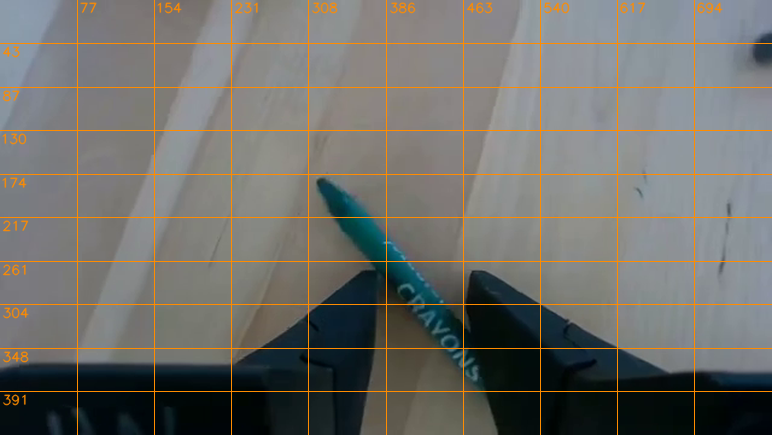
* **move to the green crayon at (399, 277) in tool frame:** Left 1 centimeter, up 1 centimeter, back 1 centimeter
